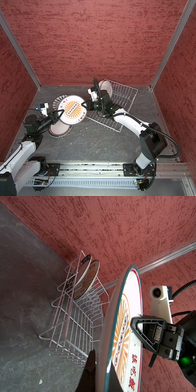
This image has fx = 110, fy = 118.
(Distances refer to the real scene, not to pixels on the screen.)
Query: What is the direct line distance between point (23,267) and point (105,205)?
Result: roughly 14.8 inches
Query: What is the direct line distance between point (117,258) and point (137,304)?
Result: roughly 22.9 inches
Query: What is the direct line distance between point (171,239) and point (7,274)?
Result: roughly 33.8 inches
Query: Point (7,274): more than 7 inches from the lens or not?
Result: yes
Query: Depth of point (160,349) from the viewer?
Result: roughly 8.5 inches
